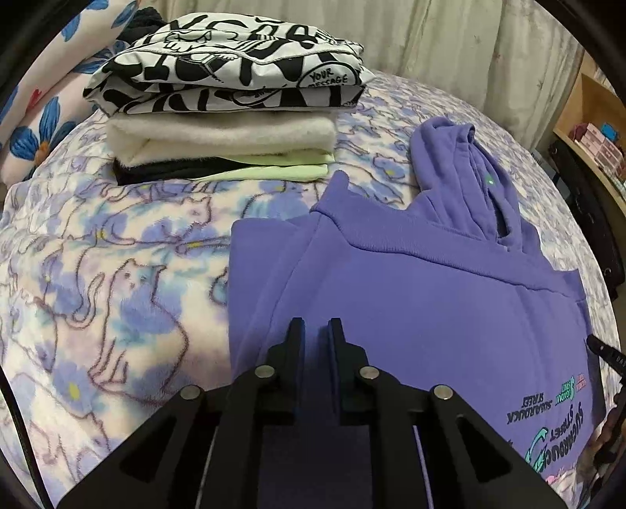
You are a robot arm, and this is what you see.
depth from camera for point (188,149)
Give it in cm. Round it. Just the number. 21
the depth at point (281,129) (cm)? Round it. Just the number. 20
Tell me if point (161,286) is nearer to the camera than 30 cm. Yes.
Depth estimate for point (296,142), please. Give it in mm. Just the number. 213
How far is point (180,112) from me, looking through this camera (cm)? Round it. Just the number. 17
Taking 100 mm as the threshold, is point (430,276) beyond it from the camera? Yes.
